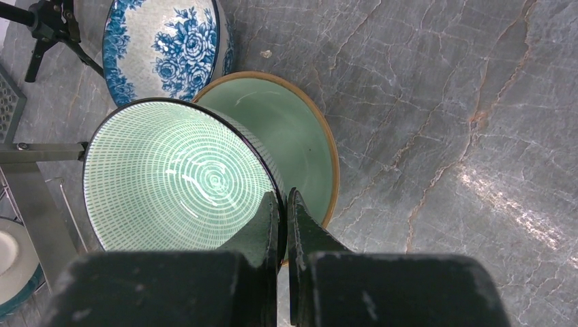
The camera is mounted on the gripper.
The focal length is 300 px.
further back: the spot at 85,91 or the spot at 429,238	the spot at 85,91
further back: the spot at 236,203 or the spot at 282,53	the spot at 282,53
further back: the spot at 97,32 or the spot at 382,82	the spot at 97,32
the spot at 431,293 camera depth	31 mm
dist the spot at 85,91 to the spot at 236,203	287 mm
